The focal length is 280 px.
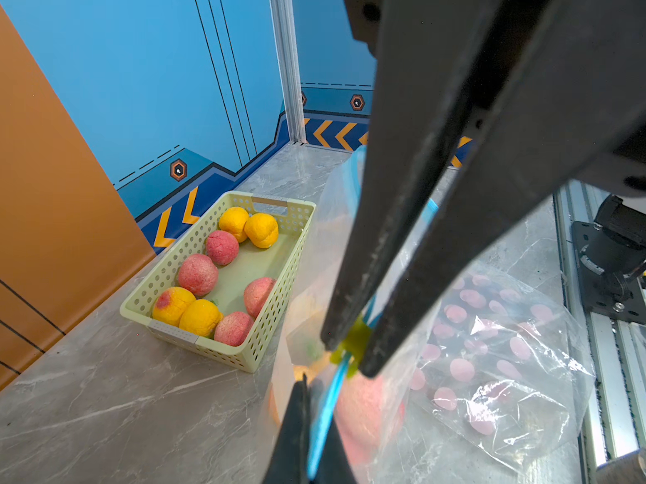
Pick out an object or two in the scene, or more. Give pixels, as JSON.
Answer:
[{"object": "pale green basket", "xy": [222, 359]}, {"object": "yellow-green slider", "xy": [351, 343]}]

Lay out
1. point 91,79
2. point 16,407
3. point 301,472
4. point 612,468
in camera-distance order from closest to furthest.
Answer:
point 301,472
point 612,468
point 16,407
point 91,79

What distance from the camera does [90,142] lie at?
451mm

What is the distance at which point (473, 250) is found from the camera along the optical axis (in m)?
0.05

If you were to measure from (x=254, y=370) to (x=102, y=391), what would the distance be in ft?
0.73

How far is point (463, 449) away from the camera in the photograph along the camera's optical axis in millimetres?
327

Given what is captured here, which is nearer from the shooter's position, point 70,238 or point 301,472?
point 301,472

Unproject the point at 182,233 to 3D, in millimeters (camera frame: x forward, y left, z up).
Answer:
(663, 342, 20)

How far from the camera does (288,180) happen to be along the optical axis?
0.76 metres

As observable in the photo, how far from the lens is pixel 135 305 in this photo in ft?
1.35

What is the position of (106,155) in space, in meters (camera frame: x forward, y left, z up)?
(0.477, 0.385, 0.144)

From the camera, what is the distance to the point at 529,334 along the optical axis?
1.360 ft

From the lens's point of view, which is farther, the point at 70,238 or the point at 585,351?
the point at 70,238

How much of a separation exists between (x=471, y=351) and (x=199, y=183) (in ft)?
2.10

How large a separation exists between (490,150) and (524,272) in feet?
1.79

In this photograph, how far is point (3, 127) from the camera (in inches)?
13.97

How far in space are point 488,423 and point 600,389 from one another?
152 millimetres

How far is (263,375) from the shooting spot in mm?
396
